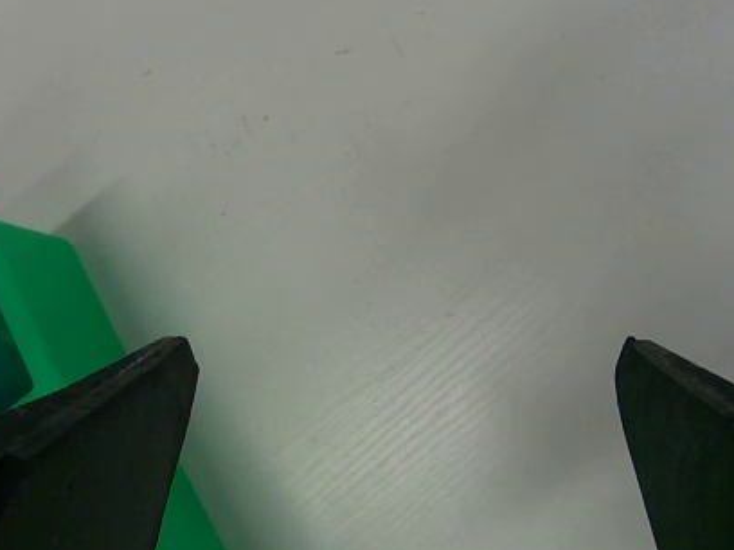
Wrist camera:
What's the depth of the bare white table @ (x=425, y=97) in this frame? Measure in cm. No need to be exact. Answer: about 37 cm
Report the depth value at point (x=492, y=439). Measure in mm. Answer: about 332 mm
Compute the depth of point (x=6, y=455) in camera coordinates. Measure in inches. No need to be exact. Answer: about 3 in
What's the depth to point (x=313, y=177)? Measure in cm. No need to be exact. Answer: about 38 cm
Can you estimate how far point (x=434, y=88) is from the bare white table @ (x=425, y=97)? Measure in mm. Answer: about 7 mm
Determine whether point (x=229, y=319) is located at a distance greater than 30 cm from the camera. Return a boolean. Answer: true
